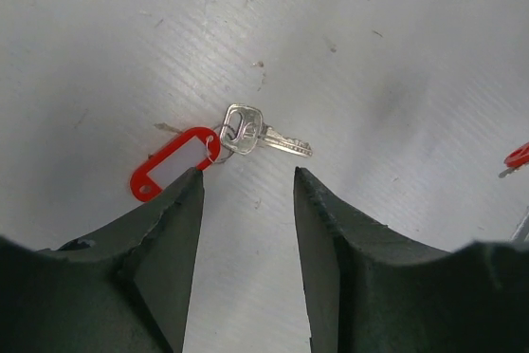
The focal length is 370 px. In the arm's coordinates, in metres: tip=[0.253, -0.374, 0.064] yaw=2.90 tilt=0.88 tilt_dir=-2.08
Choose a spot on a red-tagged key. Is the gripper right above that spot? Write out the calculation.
Red-tagged key: at (185, 153)
Spot straight below the gripper: (225, 161)
Offset right in the picture ~ -0.021 m
Offset up in the picture ~ 0.005 m
Picture right, in the arm's axes = (cos(yaw), sin(yaw)) = (cos(2.90), sin(2.90)) = (-0.971, 0.239)
Picture up, in the arm's axes = (-sin(yaw), cos(yaw)) = (-0.239, -0.971)
Move = offset right * picture right + offset up * picture up = -0.021 * (-0.971, 0.239) + 0.005 * (-0.239, -0.971) = (0.019, -0.010) m
New position = tip + move = (0.253, -0.374) + (0.019, -0.010) = (0.272, -0.384) m
Length of the move = sqrt(0.019**2 + (-0.010)**2) = 0.021 m
Lined up (within 0.02 m)? 0.021 >= 0.02, so no
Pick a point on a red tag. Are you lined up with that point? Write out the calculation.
Red tag: at (519, 156)
Spot straight below the gripper: (225, 161)
Offset right in the picture ~ 0.205 m
Offset up in the picture ~ -0.004 m
Picture right, in the arm's axes = (cos(yaw), sin(yaw)) = (cos(2.90), sin(2.90)) = (-0.971, 0.239)
Picture up, in the arm's axes = (-sin(yaw), cos(yaw)) = (-0.239, -0.971)
Move = offset right * picture right + offset up * picture up = 0.205 * (-0.971, 0.239) + (-0.004) * (-0.239, -0.971) = (-0.198, 0.053) m
New position = tip + move = (0.253, -0.374) + (-0.198, 0.053) = (0.055, -0.321) m
Length of the move = sqrt((-0.198)**2 + 0.053**2) = 0.205 m
Lined up (within 0.02 m)? 0.205 >= 0.02, so no
